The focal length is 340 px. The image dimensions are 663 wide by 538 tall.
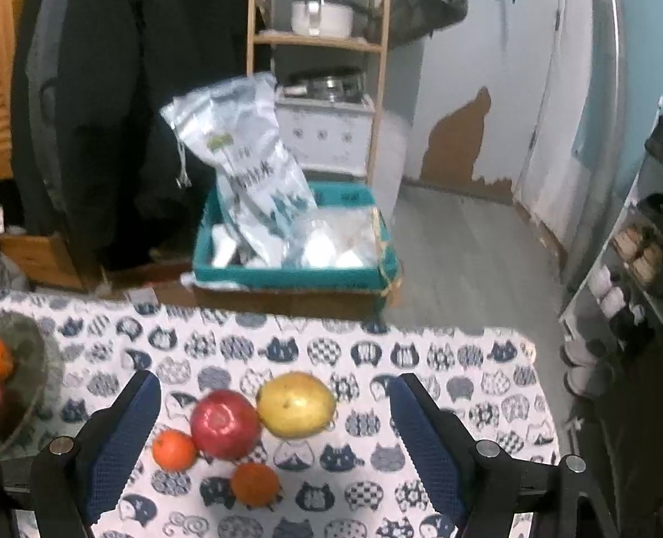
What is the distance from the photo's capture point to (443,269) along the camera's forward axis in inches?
47.90

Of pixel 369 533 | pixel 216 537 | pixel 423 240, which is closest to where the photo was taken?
pixel 216 537

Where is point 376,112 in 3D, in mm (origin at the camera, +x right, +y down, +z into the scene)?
(107, -338, 690)

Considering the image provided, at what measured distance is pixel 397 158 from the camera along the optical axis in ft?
3.62

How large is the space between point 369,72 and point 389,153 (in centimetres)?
29.3

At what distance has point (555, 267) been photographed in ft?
4.44

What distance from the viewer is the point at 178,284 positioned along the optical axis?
767 mm

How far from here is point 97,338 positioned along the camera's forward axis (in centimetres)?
36.2

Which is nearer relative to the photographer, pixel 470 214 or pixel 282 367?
pixel 282 367

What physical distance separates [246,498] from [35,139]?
73.0 centimetres

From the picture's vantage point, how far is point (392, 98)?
38.19 inches

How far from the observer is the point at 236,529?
0.823ft

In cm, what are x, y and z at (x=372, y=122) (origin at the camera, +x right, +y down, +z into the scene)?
(9.8, -32.0, 70.7)

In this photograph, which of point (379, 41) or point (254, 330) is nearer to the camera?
point (254, 330)

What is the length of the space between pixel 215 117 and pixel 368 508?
59.2 cm

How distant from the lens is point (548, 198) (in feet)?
4.88

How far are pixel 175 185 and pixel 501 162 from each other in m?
1.62
